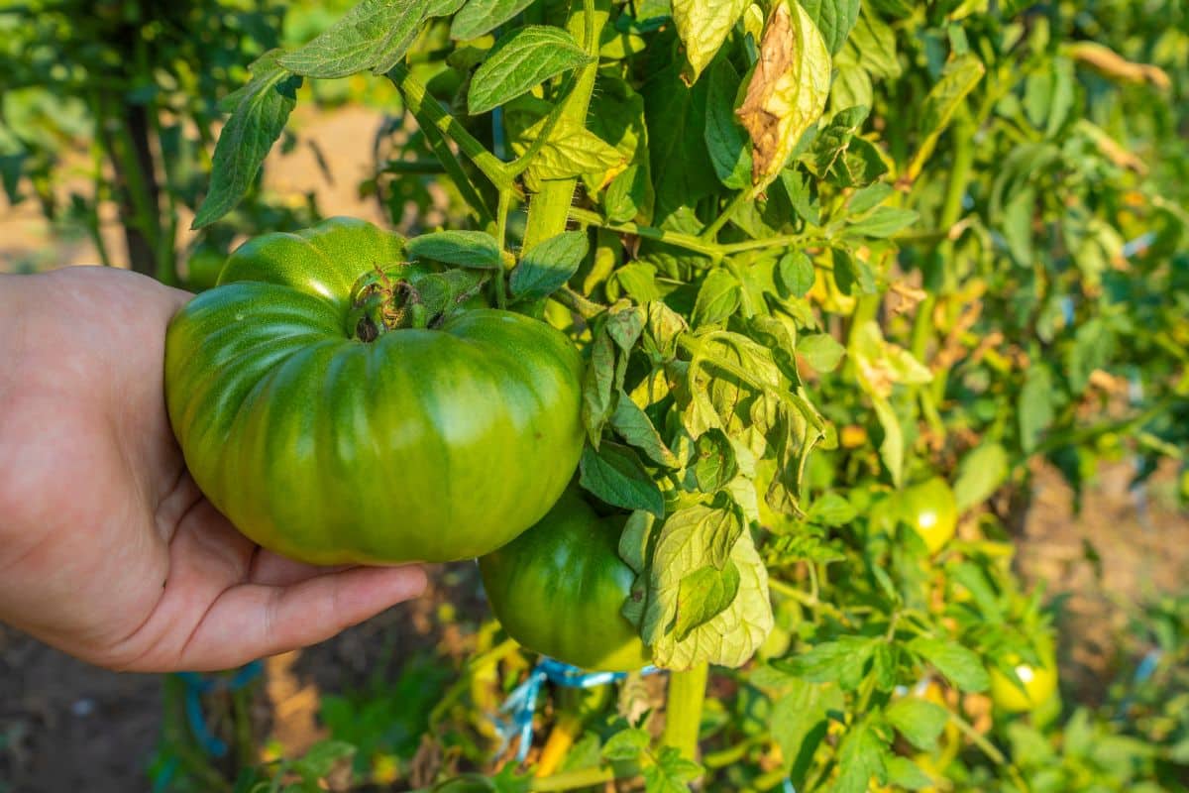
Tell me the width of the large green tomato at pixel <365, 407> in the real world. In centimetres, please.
11.5 cm
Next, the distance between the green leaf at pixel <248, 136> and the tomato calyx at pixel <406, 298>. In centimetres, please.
6.5 cm
